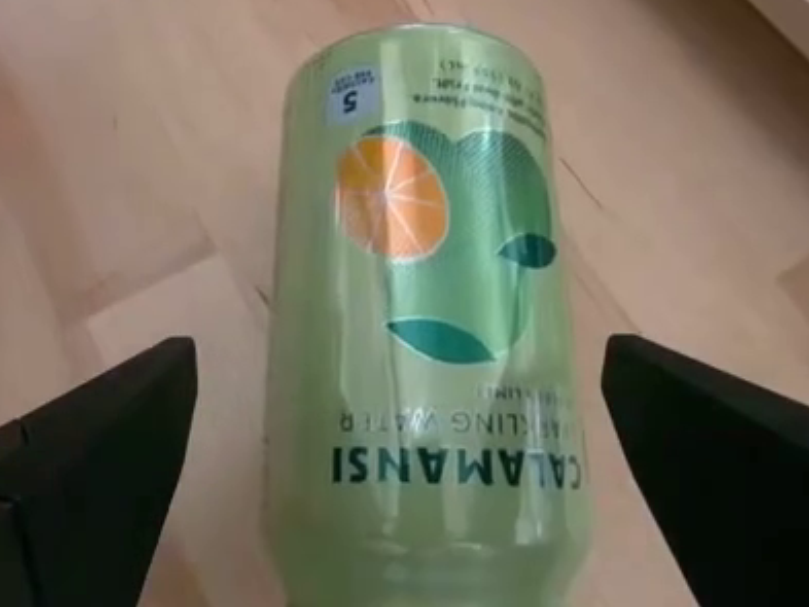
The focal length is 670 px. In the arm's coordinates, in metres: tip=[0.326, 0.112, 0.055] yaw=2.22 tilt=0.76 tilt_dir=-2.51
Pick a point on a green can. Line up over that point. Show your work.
Green can: at (443, 282)
Spot straight below the gripper: (409, 358)
Error right in the picture ≈ 0.005 m
Error up in the picture ≈ 0.012 m
Picture right, in the arm's axes = (cos(yaw), sin(yaw)) = (cos(2.22), sin(2.22)) = (-0.605, 0.797)
Picture up, in the arm's axes = (-sin(yaw), cos(yaw)) = (-0.797, -0.605)
Move = error right * picture right + error up * picture up = 0.005 * (-0.605, 0.797) + 0.012 * (-0.797, -0.605) = (-0.013, -0.003) m
Goal = tip + move = (0.326, 0.112) + (-0.013, -0.003) = (0.313, 0.109) m
Distance to move = sqrt((-0.013)^2 + (-0.003)^2) = 0.013 m
Lined up to begin with (within 0.02 m)? 0.013 < 0.02, so yes
